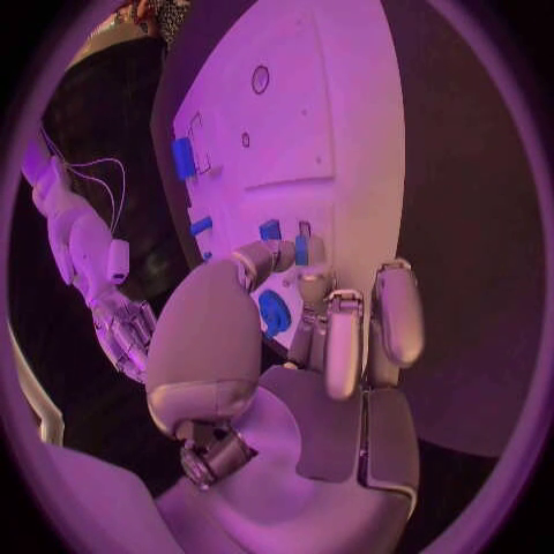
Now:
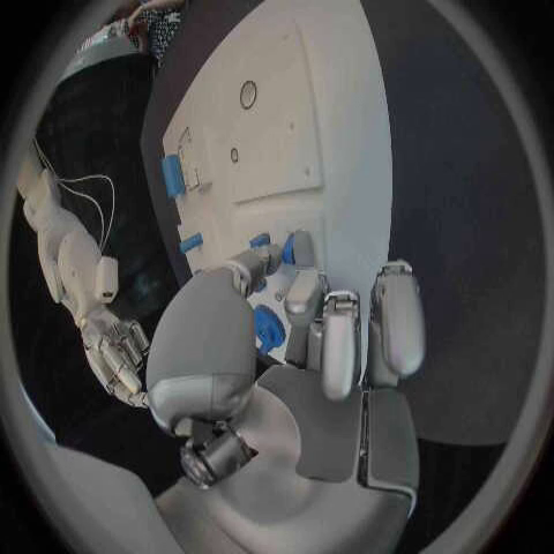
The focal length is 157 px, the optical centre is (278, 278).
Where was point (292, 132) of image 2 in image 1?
[304, 119]
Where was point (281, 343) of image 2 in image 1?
[286, 328]
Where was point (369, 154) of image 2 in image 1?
[383, 146]
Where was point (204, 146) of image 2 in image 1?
[215, 129]
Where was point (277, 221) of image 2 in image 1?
[287, 207]
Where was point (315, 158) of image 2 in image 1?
[327, 147]
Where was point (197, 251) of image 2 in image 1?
[207, 233]
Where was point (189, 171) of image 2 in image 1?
[200, 154]
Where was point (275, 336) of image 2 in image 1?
[281, 321]
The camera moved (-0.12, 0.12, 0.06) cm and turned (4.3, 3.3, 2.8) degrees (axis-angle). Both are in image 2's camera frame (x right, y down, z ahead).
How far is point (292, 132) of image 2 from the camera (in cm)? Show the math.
Match in image 1: (304, 119)
Lens distortion: too large to triangulate
Depth by eye ≈ 9.7 cm
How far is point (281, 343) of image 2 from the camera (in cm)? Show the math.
Match in image 1: (286, 328)
Lens distortion: too large to triangulate
Depth by eye ≈ 21.7 cm
